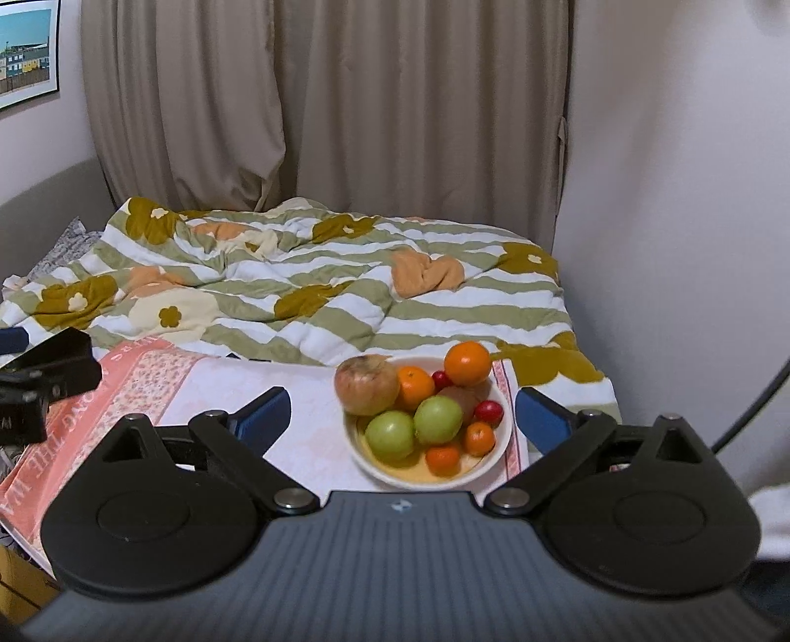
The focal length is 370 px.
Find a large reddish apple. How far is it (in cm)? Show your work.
Pixel: (367, 384)
Edges: (334, 389), (399, 383)
Span in the image = √((399 − 334)² + (389 − 383)²) = 65 px
True span ≈ 7.1 cm
Distance from the camera = focal length × true span ÷ span in the image = 370 × 7.1 ÷ 65 = 40.4 cm
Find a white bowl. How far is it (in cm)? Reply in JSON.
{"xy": [500, 445], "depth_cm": 37.7}
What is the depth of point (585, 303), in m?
1.116
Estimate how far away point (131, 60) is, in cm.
104.3
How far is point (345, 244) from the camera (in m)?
1.231
